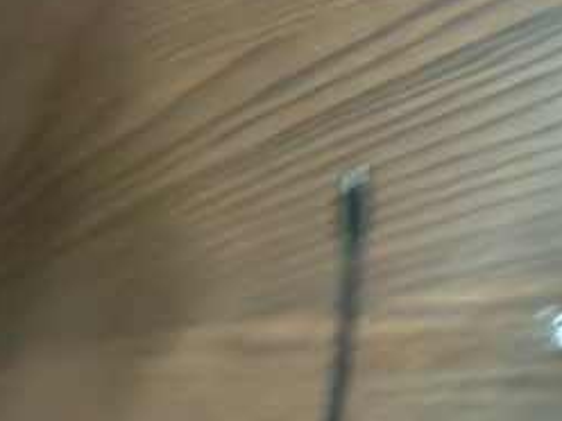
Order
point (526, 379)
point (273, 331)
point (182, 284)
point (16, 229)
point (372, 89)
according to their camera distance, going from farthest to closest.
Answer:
point (16, 229) → point (182, 284) → point (273, 331) → point (372, 89) → point (526, 379)

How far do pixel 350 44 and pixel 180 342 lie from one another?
0.523 ft

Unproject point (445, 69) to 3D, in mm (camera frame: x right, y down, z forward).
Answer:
(66, -56, 290)

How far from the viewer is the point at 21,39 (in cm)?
40.9

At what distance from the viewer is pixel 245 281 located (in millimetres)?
337

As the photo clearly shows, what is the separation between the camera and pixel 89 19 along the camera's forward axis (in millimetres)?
385

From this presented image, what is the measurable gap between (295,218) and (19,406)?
0.651ft

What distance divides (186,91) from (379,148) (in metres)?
0.101

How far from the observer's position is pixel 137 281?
369 millimetres

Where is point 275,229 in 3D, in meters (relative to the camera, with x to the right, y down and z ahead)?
(-0.001, 0.009, 0.330)

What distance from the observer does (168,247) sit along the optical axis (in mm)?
359

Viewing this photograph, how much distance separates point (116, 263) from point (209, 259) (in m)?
0.055

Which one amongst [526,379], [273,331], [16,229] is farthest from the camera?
[16,229]

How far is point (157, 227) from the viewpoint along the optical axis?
0.363 metres

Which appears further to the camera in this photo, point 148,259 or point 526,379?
point 148,259

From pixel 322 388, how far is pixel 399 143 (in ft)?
0.363

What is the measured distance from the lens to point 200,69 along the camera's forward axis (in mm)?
351

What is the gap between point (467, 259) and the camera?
28.5cm

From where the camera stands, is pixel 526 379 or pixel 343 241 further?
pixel 343 241

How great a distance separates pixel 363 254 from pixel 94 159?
0.154m

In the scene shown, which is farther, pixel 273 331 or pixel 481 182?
pixel 273 331

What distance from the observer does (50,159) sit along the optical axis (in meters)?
0.398

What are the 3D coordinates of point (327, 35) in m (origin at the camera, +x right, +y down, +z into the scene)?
(0.021, -0.074, 0.317)
